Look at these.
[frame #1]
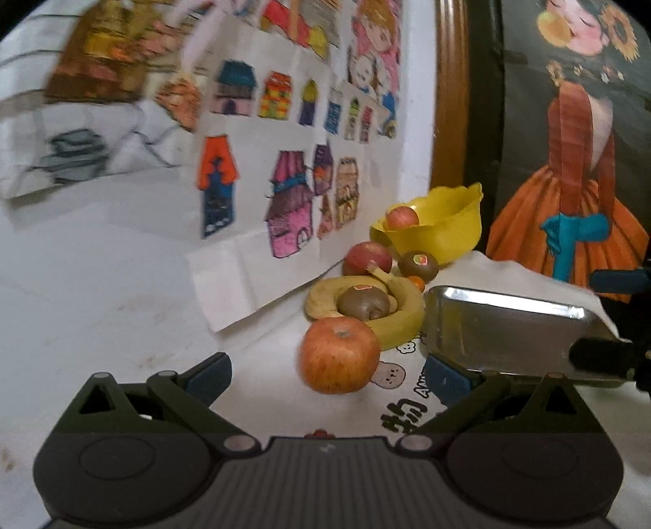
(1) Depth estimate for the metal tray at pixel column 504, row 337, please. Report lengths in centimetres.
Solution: 32.9 cm
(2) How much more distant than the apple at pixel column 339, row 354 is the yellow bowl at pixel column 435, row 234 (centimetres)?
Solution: 23.2 cm
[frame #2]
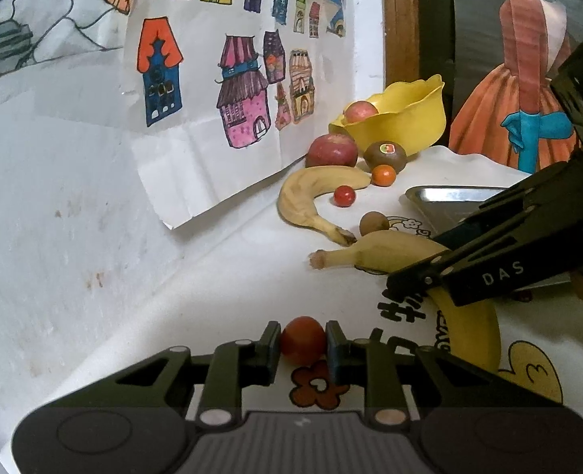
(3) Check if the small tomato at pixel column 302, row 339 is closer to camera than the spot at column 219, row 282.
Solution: yes
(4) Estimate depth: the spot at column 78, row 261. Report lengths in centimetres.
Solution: 14.7 cm
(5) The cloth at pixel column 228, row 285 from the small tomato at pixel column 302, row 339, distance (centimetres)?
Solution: 9.5 cm
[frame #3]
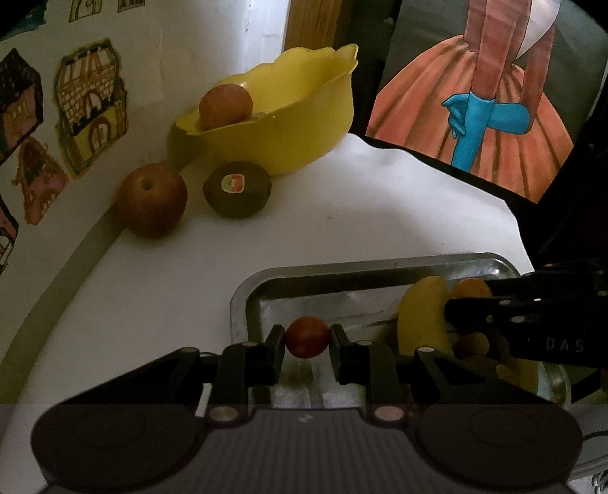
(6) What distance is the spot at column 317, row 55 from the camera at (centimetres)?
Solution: 29.8 cm
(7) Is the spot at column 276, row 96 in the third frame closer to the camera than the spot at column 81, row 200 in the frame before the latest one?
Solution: no
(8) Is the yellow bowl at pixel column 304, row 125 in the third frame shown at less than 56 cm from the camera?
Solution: yes
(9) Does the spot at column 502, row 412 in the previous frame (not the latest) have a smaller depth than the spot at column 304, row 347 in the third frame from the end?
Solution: yes
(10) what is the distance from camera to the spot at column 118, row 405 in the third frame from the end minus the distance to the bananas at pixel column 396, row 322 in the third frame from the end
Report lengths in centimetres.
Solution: -24.2 cm
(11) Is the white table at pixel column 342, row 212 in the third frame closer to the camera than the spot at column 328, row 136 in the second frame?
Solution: yes
